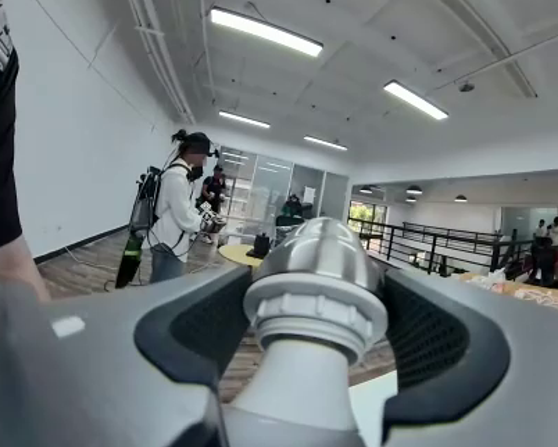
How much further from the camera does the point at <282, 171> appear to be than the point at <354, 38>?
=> 3.53 m.
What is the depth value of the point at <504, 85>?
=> 1.54 m.
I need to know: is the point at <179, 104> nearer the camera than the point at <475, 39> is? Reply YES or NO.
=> NO.
